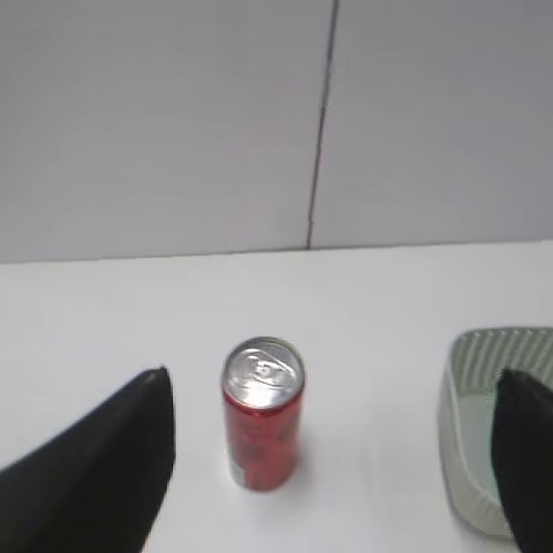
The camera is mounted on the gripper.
Q1. Should the TCP slide left or right to align with the red soda can? Tell me briefly.
A1. Going by the photo, left.

